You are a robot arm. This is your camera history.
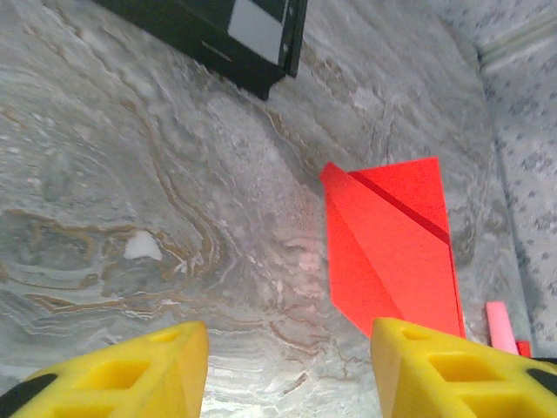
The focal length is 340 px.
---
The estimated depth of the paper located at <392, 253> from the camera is 23.8 cm.
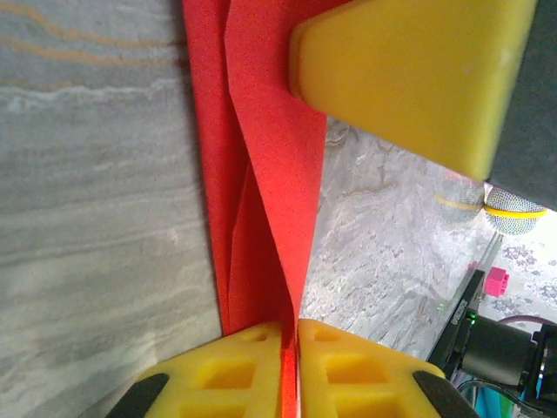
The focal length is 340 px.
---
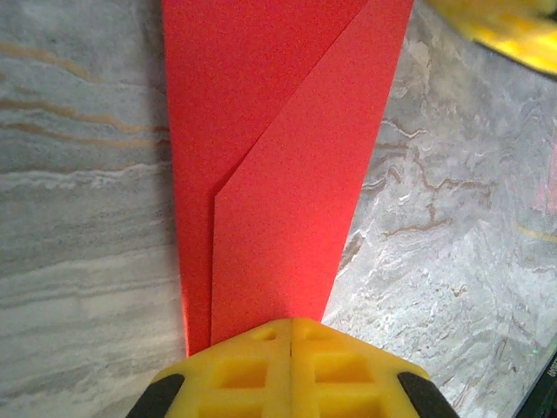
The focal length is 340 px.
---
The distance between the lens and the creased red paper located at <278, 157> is 7.8 cm.
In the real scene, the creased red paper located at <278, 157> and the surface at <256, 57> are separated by 2.2 cm, point to point.
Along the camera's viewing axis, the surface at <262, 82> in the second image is 6.9 cm out.
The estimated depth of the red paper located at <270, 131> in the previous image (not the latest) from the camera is 7.3 cm.
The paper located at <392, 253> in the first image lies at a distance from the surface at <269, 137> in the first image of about 13.5 cm.
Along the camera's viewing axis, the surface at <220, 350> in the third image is 7.2 cm out.
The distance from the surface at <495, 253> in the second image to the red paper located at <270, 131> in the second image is 56.3 cm.
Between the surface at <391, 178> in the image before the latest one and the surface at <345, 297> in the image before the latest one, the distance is 5.3 cm.
